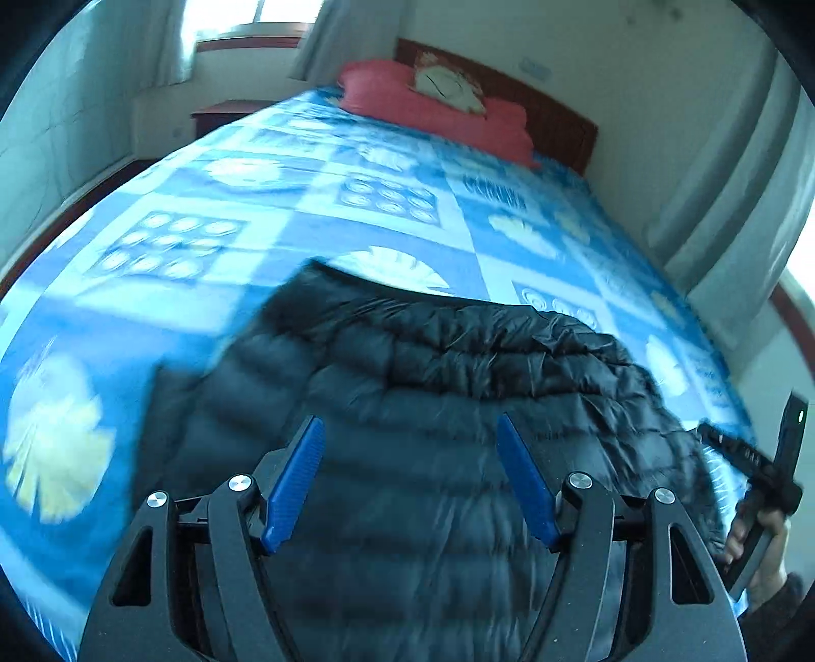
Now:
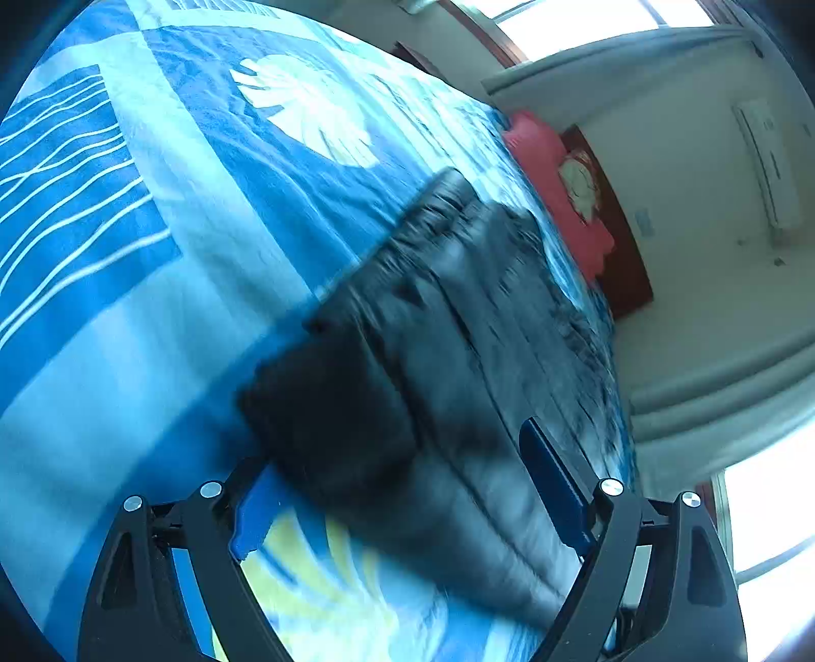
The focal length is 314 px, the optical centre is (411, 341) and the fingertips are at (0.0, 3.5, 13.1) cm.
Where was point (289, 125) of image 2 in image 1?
[28, 496]
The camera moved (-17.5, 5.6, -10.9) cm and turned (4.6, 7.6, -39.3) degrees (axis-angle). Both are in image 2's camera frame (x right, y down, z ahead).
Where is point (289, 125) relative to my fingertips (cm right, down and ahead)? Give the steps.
In image 1: (28, 496)
Lens distortion: too large to triangulate
Estimated depth ~ 15.4 cm
Right of the camera ~ -7.8 cm
Down from the camera ~ -13.8 cm
From the fingertips = (right, down, depth) - fingertips = (-7.8, -13.8, 15.4) - (0.0, 3.5, 13.1) = (-7.8, -17.3, 2.3) cm
Between the fingers? no
